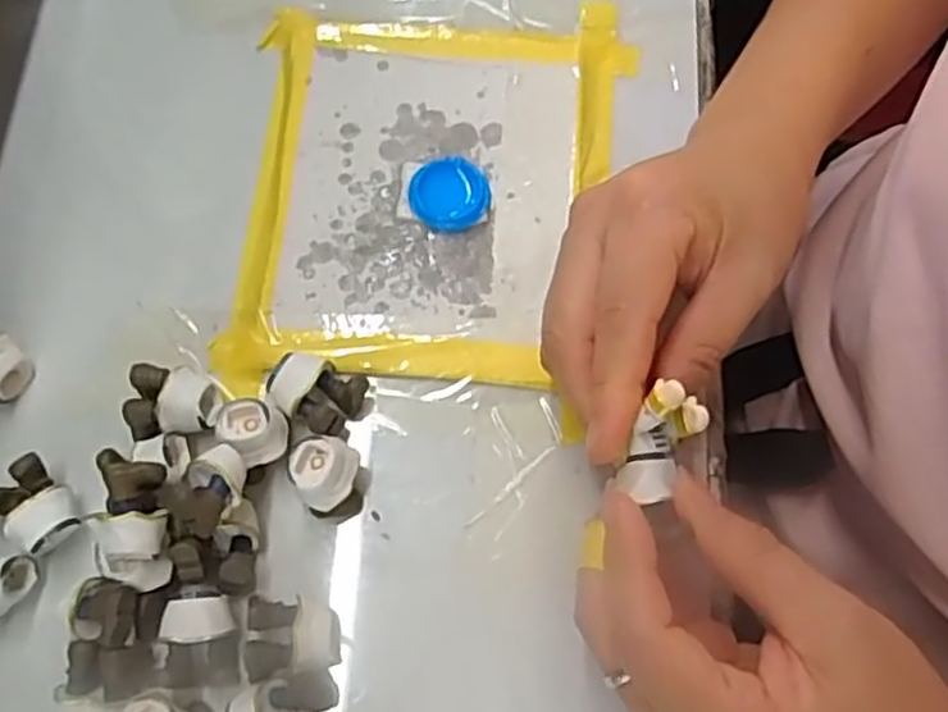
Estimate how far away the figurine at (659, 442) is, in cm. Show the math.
Opposite edges: (687, 392), (631, 499)
Actual span ~ 3.3 cm
Span in the image = sqrt((687 - 631)**2 + (499 - 392)**2) = 121 px
Focal length ~ 850 px
Depth = focal length * actual span / span in the image = 850 * 3.3 / 121 = 23.2 cm
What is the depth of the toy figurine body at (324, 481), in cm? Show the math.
Opposite edges: (323, 435), (323, 518)
Actual span ~ 2.7 cm
Span in the image = 518 - 435 = 83 px
Depth = focal length * actual span / span in the image = 850 * 2.7 / 83 = 27.7 cm
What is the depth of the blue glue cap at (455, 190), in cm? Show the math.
Opposite edges: (408, 195), (491, 195)
Actual span ~ 3.1 cm
Span in the image = 491 - 408 = 83 px
Depth = focal length * actual span / span in the image = 850 * 3.1 / 83 = 31.7 cm
